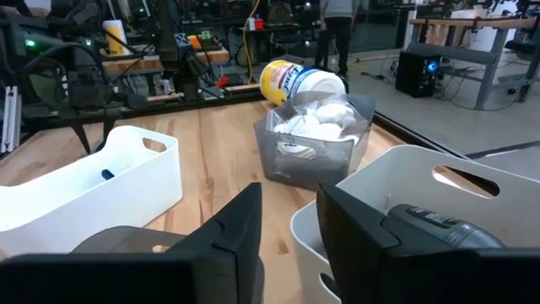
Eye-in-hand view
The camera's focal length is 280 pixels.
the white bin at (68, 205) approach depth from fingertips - 4.7in
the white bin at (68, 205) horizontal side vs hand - left
